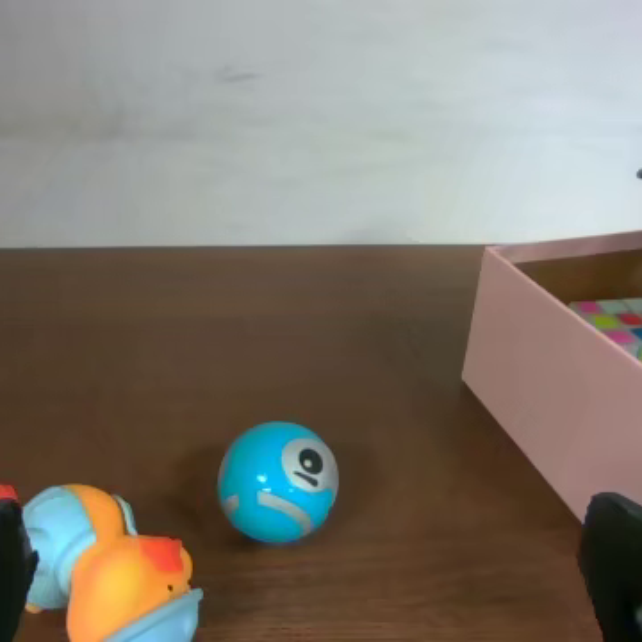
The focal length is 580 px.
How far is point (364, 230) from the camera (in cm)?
61.8
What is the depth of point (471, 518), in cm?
30.6
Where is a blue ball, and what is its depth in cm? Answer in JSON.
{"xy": [280, 469], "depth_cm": 26.1}
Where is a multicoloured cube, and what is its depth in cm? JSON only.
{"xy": [633, 323], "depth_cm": 36.2}
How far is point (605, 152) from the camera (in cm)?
58.9
